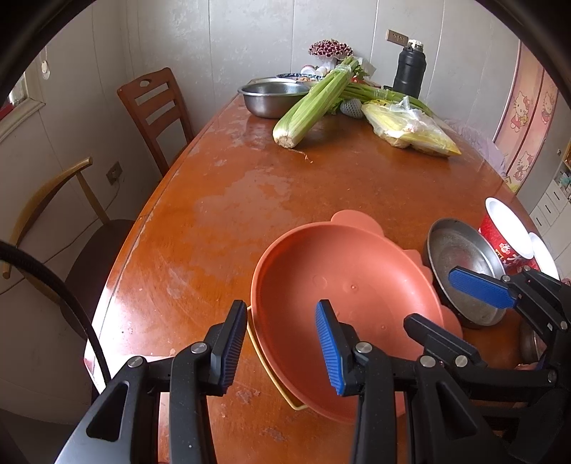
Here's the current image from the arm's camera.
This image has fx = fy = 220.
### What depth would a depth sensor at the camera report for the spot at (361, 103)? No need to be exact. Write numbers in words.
Forty-two centimetres

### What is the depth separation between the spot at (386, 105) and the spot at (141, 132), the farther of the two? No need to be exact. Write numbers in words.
Twenty-eight centimetres

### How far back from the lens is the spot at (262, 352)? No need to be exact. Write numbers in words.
Twelve centimetres

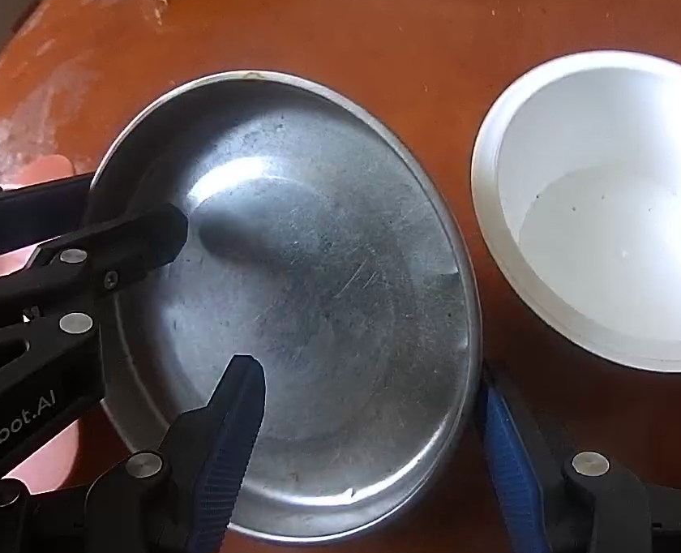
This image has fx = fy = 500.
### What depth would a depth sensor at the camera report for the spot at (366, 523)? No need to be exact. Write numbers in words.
Twelve centimetres

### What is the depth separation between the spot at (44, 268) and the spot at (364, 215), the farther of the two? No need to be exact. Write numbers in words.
Three centimetres

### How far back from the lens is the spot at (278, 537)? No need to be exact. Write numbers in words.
Thirteen centimetres

